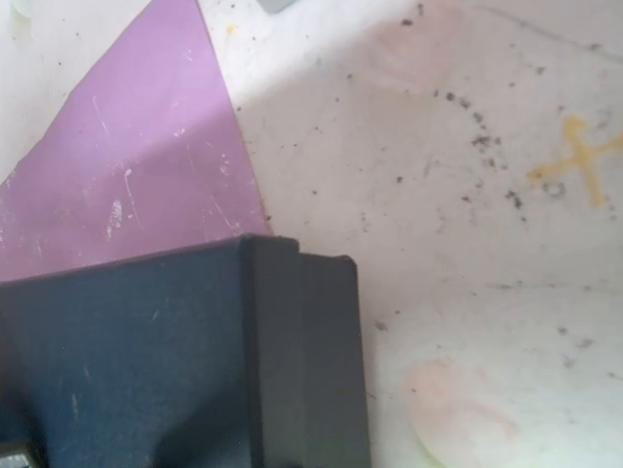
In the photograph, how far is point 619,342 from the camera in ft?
0.435

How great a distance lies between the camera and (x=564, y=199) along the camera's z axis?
0.139 meters

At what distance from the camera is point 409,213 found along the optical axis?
0.511 ft

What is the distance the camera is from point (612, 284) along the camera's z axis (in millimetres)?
134

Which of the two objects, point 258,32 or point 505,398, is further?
point 258,32

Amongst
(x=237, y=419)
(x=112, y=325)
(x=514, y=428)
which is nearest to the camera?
(x=237, y=419)

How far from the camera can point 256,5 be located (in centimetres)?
18.2

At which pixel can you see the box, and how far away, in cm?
(140,358), 8.5 cm

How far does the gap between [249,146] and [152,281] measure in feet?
0.362

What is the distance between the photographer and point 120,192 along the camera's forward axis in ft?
0.726

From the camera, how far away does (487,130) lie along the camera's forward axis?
0.147 m

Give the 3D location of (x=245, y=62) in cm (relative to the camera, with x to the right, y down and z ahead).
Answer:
(-3.4, -7.6, 18.5)

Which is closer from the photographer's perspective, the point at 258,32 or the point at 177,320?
the point at 177,320

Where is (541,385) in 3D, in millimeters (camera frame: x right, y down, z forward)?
(75, 48, 139)

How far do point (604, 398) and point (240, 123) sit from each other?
168 millimetres

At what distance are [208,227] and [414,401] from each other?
123mm

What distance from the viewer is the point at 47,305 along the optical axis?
0.108 metres

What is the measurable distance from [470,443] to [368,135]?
0.382ft
